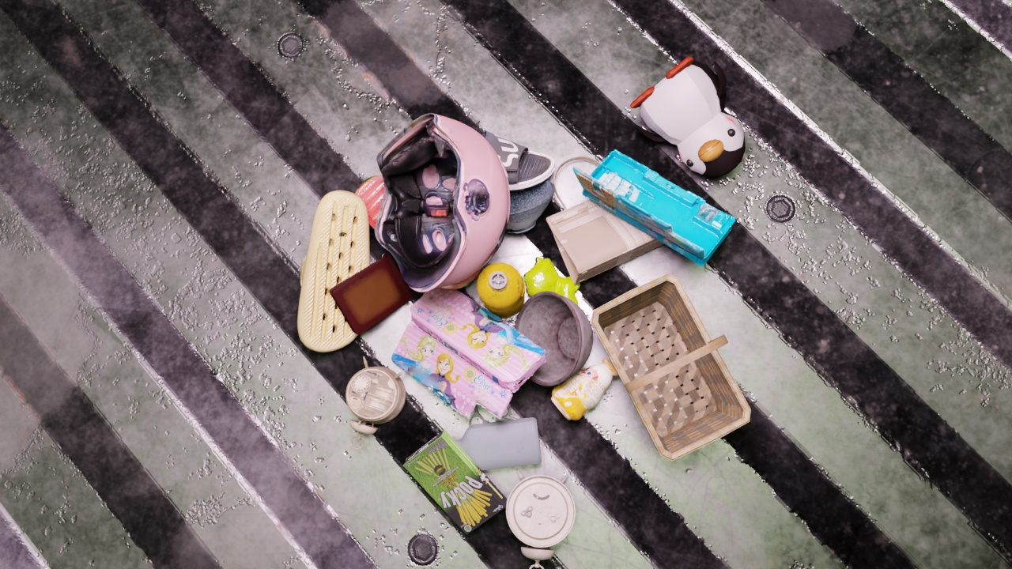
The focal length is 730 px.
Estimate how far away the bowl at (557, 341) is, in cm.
113.1
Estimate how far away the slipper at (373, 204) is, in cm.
119.3
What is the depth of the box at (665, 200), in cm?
110.4
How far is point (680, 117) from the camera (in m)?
1.110
